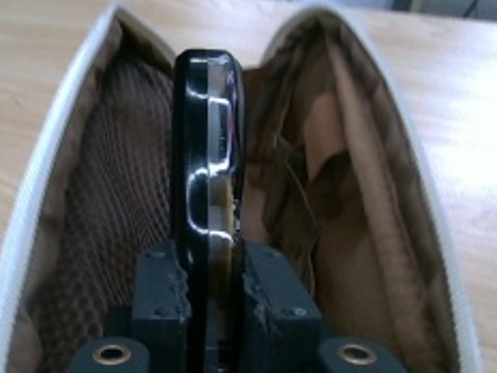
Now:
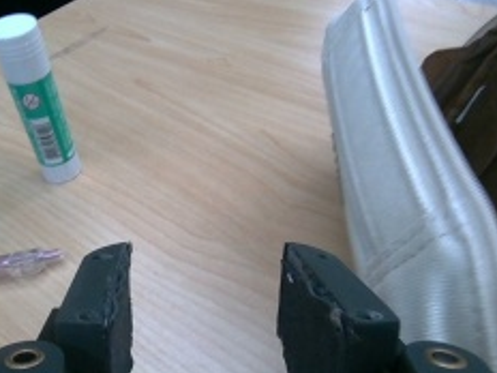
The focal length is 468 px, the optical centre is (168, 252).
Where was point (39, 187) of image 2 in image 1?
out of view
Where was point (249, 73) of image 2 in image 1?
[39, 113]
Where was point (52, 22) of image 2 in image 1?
out of view
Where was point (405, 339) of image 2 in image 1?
on the gripper
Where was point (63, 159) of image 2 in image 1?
out of view
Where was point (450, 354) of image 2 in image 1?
on the gripper
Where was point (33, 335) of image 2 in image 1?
out of view
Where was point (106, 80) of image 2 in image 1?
out of view
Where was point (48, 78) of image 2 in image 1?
out of view
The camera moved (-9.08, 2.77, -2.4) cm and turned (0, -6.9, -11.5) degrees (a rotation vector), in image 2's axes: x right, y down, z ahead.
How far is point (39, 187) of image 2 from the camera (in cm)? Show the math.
Match in image 1: out of view, so can't triangulate
Estimated depth: about 29.7 cm
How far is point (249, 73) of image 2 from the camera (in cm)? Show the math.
Match in image 1: (39, 113)
Lens distortion: small
Without the rotation = (39, 113) rotated by (0, 6.9, 11.5) degrees = (127, 99)
Disparity in x = 127 - 249 = -122 px
Pixels from centre = 127 - 168 = -41 px
Depth = (focal length * move right - pixels from centre * move ahead) / disparity = (468 * (-9.08) - (-41) * (-2.4)) / (-122) = (-4249.44 - 98.4) / (-122) = -4347.84 / (-122) = 35.6 cm
